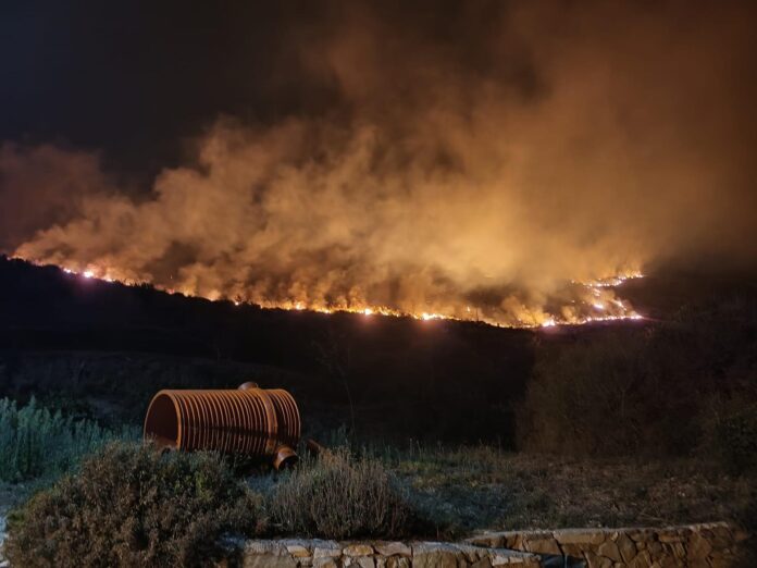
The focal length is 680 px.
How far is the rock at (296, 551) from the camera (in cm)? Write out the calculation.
Edges: (288, 552), (309, 552)
True span ≈ 18.6 cm
Span in pixels = 309 - 288 = 21 px
Depth = focal length · true span / span in pixels = 680 · 18.6 / 21 = 602.3 cm
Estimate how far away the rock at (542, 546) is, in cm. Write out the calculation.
Edges: (523, 545), (558, 545)
True span ≈ 33.2 cm
Span in pixels = 558 - 523 = 35 px
Depth = focal length · true span / span in pixels = 680 · 33.2 / 35 = 645.0 cm
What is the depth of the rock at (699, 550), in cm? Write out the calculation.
Edges: (698, 533), (698, 567)
True span ≈ 34.6 cm
Span in pixels = 567 - 533 = 34 px
Depth = focal length · true span / span in pixels = 680 · 34.6 / 34 = 692.0 cm
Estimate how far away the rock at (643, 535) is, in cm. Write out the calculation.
Edges: (627, 533), (654, 534)
True span ≈ 26.8 cm
Span in pixels = √((654 - 627)² + (534 - 533)²) = 27 px
Depth = focal length · true span / span in pixels = 680 · 26.8 / 27 = 675.0 cm
